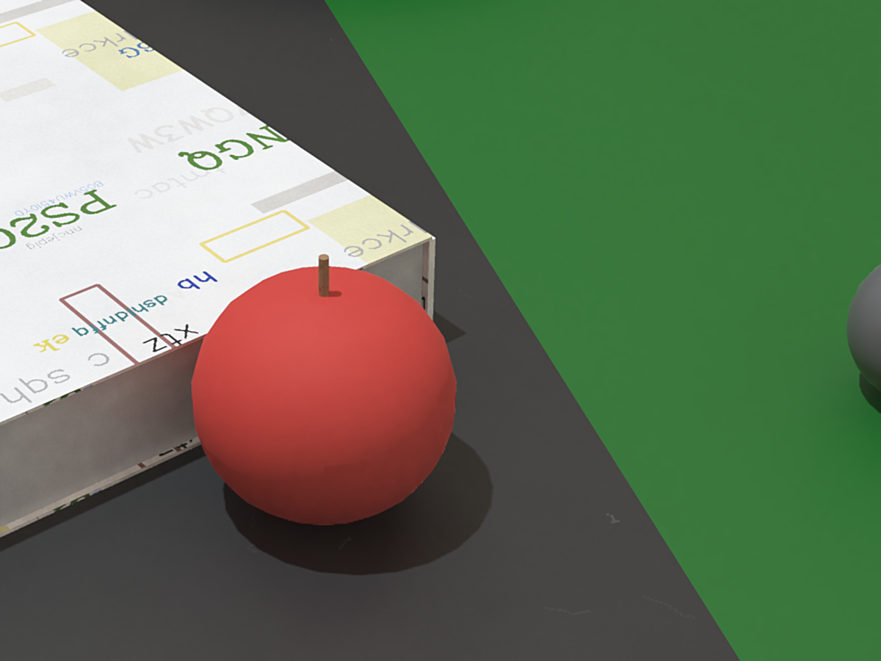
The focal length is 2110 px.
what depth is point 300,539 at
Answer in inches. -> The depth at point 300,539 is 19.7 inches.
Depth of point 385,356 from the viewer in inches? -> The estimated depth of point 385,356 from the camera is 18.6 inches.
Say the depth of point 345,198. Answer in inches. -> The range from the camera to point 345,198 is 22.1 inches.
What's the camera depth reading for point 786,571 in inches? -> The depth of point 786,571 is 19.5 inches.
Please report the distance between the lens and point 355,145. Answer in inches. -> Relative to the camera, point 355,145 sits at a depth of 25.6 inches.
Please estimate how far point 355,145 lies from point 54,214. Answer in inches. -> Straight-line distance, point 355,145 to point 54,214: 5.0 inches.
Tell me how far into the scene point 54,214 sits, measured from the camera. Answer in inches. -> Relative to the camera, point 54,214 sits at a depth of 21.7 inches.
